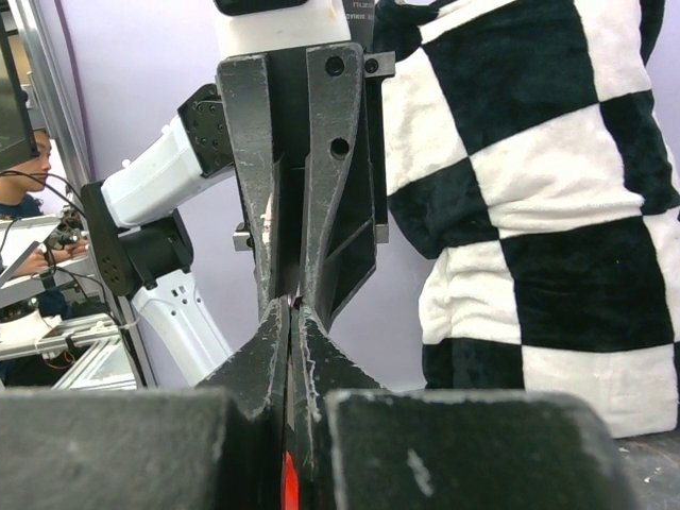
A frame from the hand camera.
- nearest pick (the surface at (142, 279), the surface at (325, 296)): the surface at (325, 296)
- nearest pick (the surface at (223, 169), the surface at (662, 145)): the surface at (223, 169)
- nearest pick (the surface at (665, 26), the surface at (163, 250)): the surface at (163, 250)
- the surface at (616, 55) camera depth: 0.539 m
